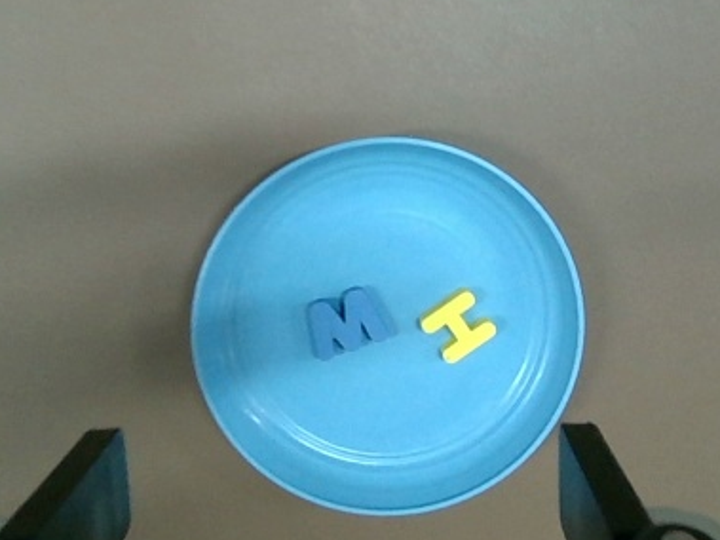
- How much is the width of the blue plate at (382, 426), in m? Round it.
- About 0.20 m across.
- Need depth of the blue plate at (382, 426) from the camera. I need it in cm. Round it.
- It's roughly 39 cm from the lens.
